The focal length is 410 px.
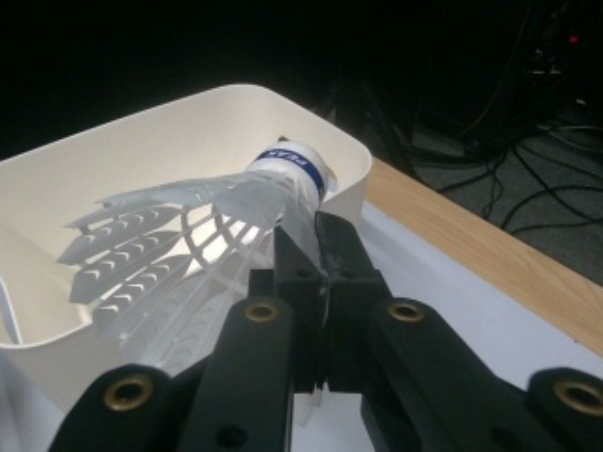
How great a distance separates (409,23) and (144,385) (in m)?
1.478

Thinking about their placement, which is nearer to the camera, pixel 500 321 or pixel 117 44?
pixel 500 321

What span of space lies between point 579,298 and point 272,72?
1179 millimetres

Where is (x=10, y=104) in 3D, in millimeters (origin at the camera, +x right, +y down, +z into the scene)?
(-718, -301, 949)

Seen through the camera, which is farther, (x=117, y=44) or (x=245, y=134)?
(x=117, y=44)

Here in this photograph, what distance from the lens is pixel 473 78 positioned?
1340mm

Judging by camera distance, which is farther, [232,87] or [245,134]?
[245,134]

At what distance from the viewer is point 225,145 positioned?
40.5cm

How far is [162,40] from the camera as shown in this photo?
1.090 metres

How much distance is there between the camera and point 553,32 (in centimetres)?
163.9

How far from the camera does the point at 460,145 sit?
5.356 ft

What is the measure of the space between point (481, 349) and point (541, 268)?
145 mm

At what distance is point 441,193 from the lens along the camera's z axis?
150.0 centimetres

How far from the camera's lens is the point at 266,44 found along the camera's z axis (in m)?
1.295

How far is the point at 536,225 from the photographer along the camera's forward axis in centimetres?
137.9

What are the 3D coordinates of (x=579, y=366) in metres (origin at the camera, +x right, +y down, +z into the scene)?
(0.216, 0.109, 0.336)

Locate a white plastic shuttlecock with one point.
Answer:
[181, 245]

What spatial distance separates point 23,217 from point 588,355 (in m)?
0.464
